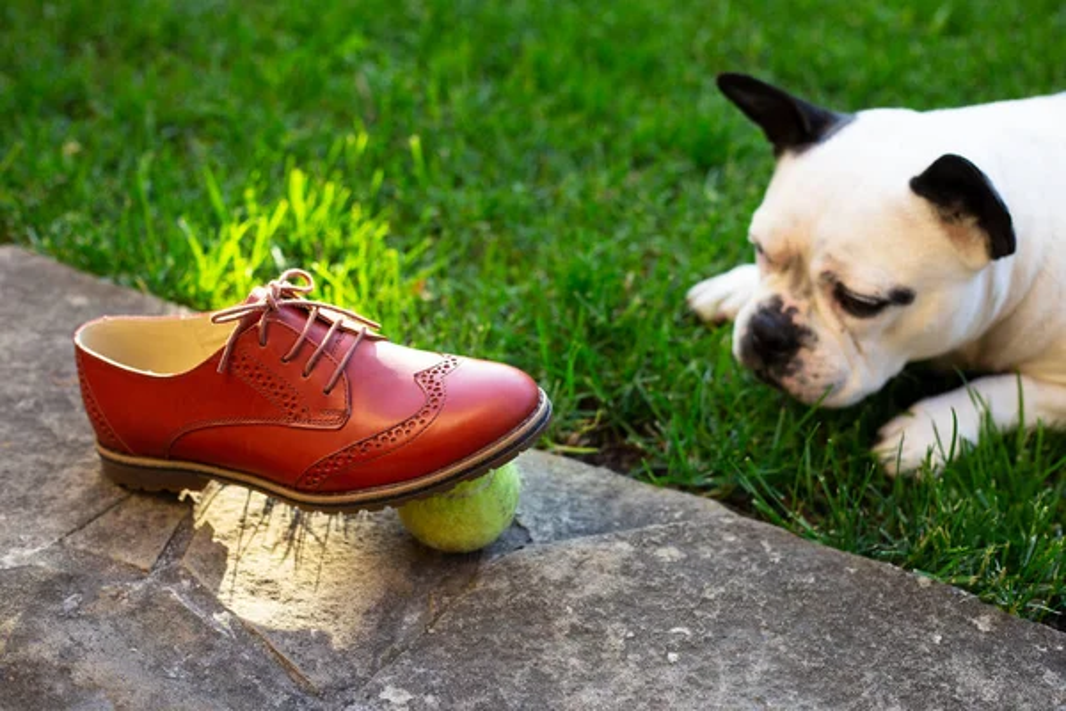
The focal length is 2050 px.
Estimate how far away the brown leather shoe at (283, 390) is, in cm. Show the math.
Edges: (76, 363), (550, 420)
Real span parallel to the image plane ≈ 24.6 cm
Span in pixels = √((550 − 76)² + (420 − 363)²) = 477 px
Depth = focal length × real span ÷ span in pixels = 2050 × 24.6 ÷ 477 = 105.7 cm
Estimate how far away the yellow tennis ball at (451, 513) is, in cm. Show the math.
Edges: (404, 527), (521, 481)
Real span parallel to the image plane ≈ 6.6 cm
Span in pixels = √((521 − 404)² + (527 − 481)²) = 126 px
Depth = focal length × real span ÷ span in pixels = 2050 × 6.6 ÷ 126 = 107.4 cm
